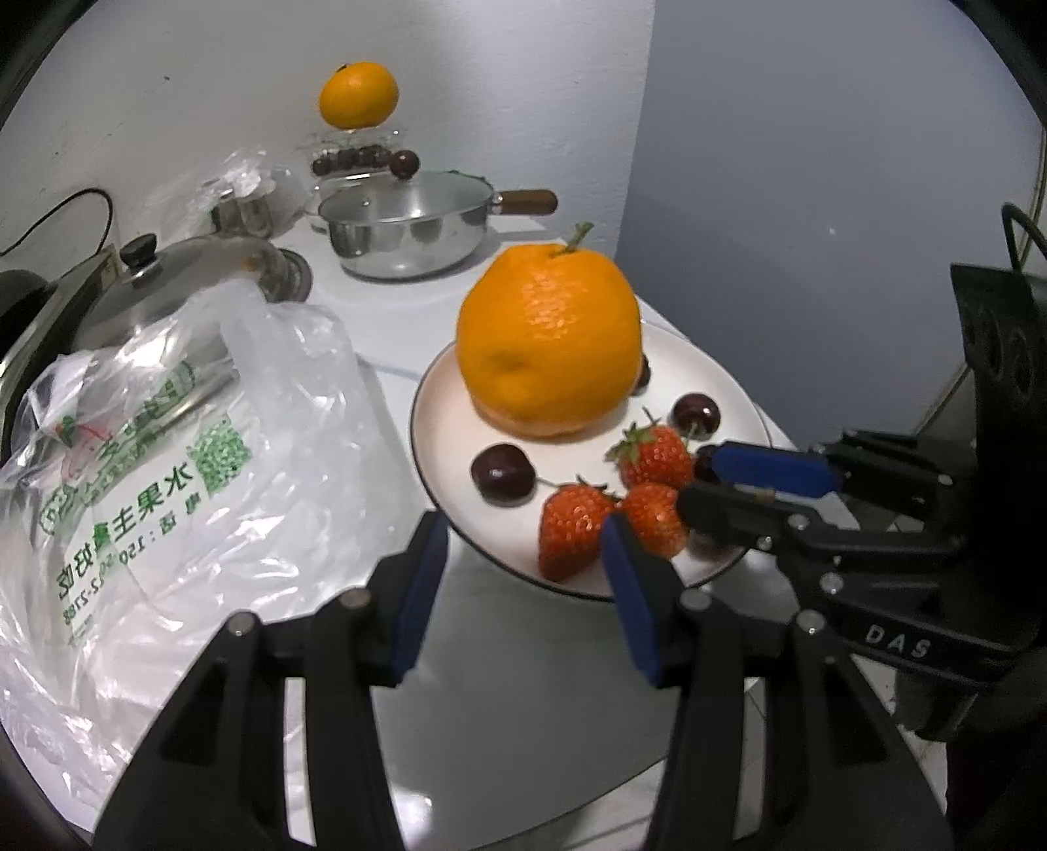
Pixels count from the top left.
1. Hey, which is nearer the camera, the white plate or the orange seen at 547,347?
orange
